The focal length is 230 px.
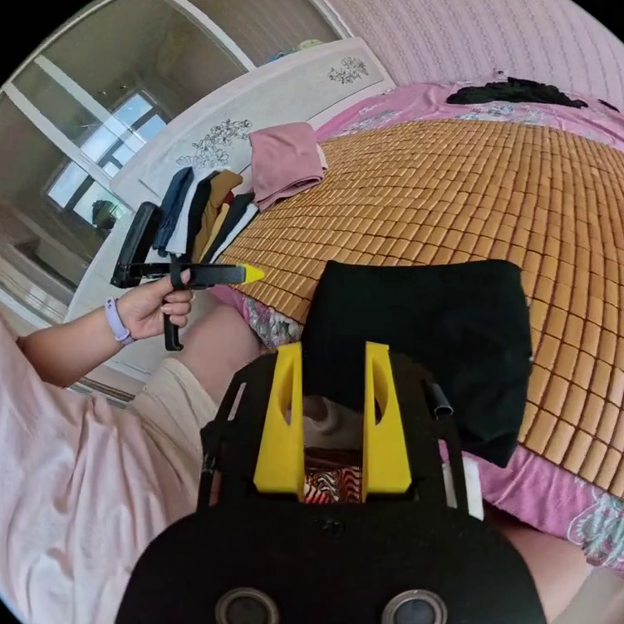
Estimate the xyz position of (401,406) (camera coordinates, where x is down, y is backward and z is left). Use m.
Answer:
(0.033, -0.073, -0.032)

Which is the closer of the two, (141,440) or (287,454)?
(287,454)

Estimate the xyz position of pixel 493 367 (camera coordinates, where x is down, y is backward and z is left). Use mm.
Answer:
(48, -174, -172)

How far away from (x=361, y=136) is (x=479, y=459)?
3.333ft

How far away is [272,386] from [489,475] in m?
0.225

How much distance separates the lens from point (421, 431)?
0.063m

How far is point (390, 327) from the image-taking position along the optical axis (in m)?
0.263

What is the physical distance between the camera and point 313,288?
38.7 cm

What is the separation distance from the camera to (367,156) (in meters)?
0.595

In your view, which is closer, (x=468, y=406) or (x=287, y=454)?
(x=287, y=454)

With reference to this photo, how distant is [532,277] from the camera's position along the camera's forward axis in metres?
0.198

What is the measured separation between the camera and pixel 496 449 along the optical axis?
0.464ft

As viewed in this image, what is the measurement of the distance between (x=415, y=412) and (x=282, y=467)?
0.160 ft

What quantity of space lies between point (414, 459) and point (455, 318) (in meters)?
0.212

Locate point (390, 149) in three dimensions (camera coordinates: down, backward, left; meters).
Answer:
(-0.473, -0.559, -0.208)

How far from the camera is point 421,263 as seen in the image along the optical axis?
0.296 m

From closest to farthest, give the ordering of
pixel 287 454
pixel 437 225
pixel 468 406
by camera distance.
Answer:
pixel 287 454
pixel 468 406
pixel 437 225

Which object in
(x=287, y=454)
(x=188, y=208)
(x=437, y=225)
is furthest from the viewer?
(x=188, y=208)

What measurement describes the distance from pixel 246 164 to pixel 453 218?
98.3 cm

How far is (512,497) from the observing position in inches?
4.59

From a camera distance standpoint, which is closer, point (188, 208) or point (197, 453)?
point (197, 453)

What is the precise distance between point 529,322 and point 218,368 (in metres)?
0.457

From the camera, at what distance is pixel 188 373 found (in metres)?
0.347
